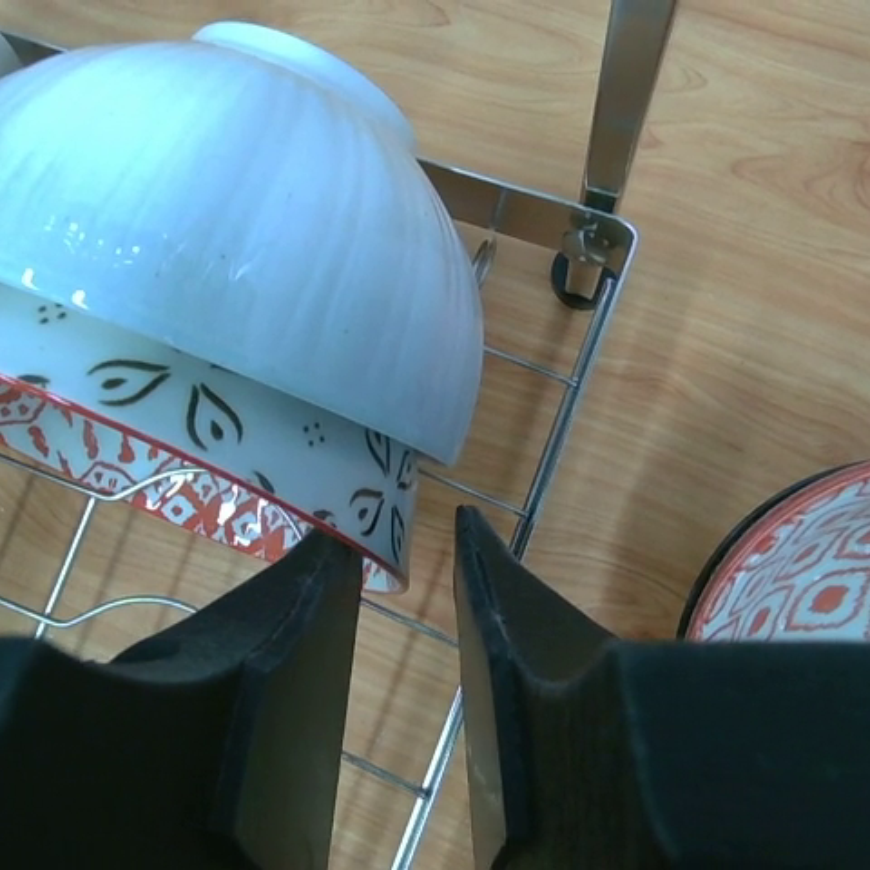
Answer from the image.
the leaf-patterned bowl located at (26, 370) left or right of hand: left
